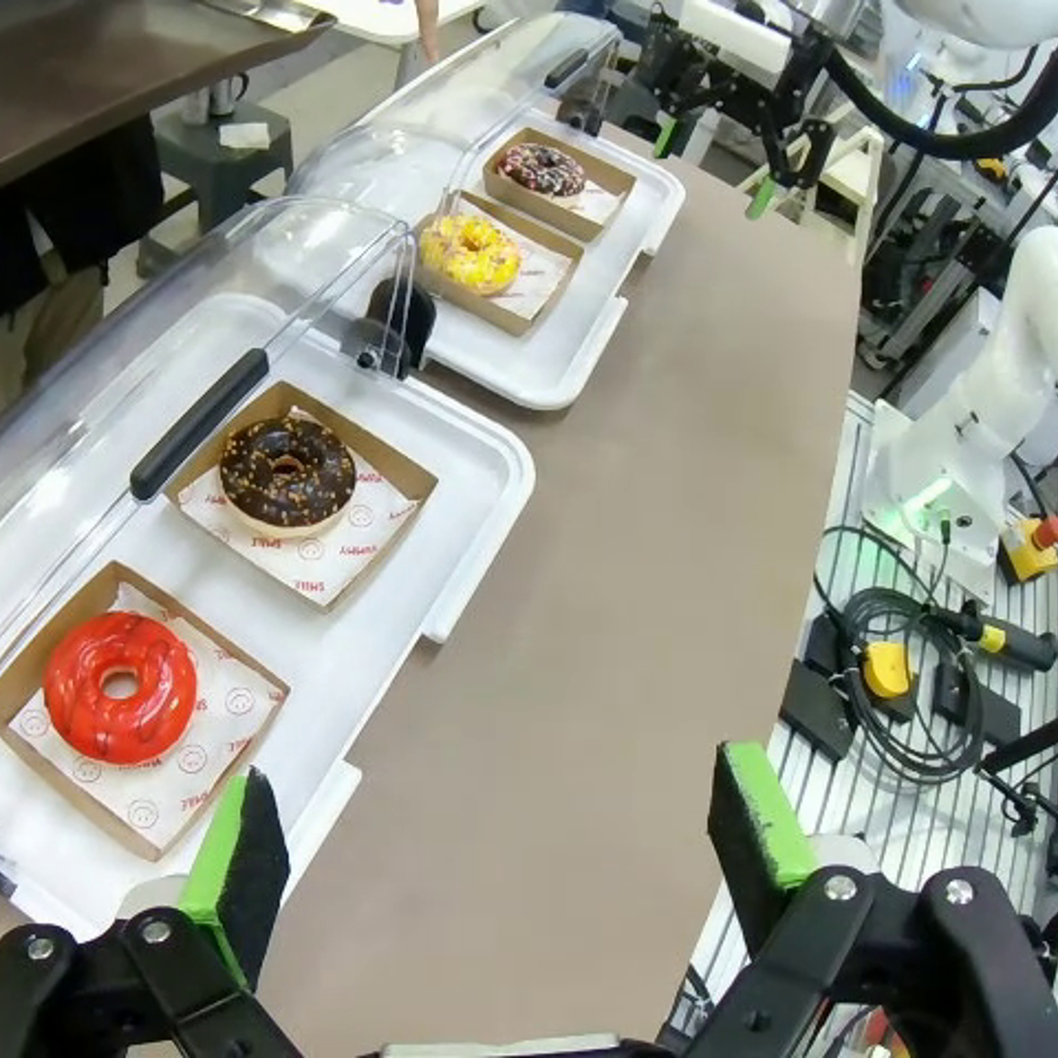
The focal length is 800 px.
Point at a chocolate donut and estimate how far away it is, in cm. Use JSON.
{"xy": [285, 468], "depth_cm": 52.9}
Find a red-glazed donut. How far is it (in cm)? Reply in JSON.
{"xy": [109, 728], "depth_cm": 41.8}
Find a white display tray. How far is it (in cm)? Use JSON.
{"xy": [340, 660], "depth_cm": 50.1}
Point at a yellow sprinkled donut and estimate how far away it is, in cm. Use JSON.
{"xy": [461, 247], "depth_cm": 68.6}
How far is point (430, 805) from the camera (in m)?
0.473
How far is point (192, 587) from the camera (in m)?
0.504
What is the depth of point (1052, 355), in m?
0.627
